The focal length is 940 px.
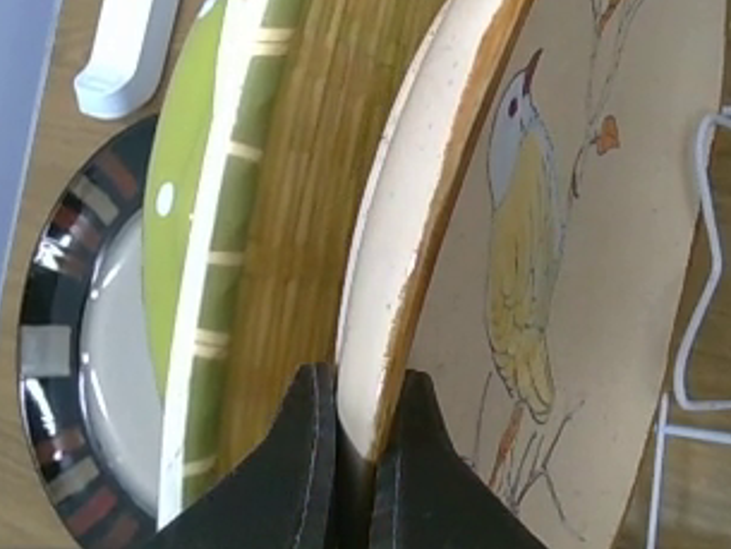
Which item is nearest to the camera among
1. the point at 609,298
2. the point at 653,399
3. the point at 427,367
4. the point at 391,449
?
the point at 391,449

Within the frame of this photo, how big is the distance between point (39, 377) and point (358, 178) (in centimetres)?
34.3

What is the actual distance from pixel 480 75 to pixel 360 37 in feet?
0.207

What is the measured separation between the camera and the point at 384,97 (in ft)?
0.599

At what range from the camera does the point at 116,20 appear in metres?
0.457

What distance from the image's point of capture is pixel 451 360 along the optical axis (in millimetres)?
153

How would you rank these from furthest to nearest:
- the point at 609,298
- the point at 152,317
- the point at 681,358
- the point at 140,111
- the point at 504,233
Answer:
1. the point at 140,111
2. the point at 681,358
3. the point at 609,298
4. the point at 152,317
5. the point at 504,233

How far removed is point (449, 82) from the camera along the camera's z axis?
115 mm

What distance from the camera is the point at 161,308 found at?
7.66 inches

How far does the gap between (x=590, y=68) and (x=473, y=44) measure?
7.9 cm

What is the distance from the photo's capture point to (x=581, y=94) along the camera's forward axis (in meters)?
0.185

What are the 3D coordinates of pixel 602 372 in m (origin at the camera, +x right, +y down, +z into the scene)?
(0.061, 0.025, 0.237)

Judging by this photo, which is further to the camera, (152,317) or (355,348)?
(152,317)

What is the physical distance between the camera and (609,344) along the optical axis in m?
0.237

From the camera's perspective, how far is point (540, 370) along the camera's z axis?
20.2 centimetres

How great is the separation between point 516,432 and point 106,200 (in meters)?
0.313

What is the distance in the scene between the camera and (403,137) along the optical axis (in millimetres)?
118

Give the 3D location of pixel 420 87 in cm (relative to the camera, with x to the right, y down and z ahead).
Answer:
(0.7, -2.4, 12.0)

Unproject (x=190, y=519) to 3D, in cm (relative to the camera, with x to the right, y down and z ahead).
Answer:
(-1.6, 2.3, 8.9)

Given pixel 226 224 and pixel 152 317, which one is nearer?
pixel 226 224

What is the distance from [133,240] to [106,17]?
10.9 centimetres

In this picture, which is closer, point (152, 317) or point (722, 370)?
point (152, 317)
